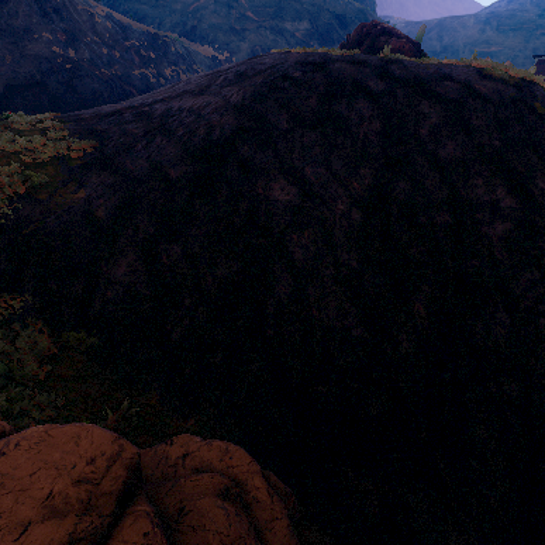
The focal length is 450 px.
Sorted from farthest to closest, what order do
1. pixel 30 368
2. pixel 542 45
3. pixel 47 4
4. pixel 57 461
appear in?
1. pixel 542 45
2. pixel 47 4
3. pixel 30 368
4. pixel 57 461

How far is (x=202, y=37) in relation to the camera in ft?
151

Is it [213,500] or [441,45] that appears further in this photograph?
[441,45]

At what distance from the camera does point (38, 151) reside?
40.6 ft

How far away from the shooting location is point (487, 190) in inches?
372

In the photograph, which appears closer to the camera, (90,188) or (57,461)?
(57,461)

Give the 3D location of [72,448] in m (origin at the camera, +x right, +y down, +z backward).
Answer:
(-1.52, 1.38, -3.62)

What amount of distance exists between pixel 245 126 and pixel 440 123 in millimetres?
4937

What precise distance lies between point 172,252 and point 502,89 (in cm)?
905

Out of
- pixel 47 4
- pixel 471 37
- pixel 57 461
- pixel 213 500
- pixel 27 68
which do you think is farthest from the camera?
pixel 471 37

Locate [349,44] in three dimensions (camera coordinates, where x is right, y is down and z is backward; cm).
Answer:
(336, -943, -1928)

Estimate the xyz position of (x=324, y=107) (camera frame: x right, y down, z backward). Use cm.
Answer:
(147, -433, -1224)

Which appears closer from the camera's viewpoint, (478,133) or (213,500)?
(213,500)

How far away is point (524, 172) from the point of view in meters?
9.45

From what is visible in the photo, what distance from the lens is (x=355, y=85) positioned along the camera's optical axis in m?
12.6

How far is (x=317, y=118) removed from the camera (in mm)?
11998

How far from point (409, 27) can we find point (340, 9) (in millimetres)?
28035

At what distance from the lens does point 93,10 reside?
32.6 m

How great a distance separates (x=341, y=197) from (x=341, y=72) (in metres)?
5.04

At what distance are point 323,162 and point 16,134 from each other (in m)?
8.16

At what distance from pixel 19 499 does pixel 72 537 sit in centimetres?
47

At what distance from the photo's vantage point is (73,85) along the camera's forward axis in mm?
25794

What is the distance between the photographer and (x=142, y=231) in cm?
1000
